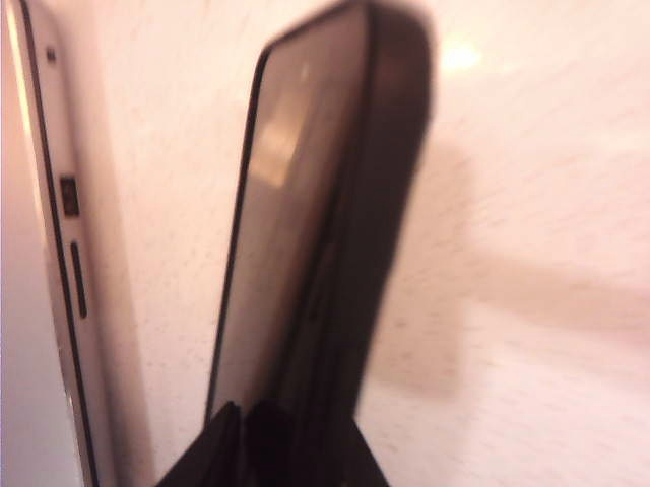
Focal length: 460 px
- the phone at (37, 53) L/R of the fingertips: left
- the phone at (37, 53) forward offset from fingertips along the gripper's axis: 9 centimeters
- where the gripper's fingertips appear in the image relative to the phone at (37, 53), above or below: below
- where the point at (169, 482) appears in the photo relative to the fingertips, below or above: below
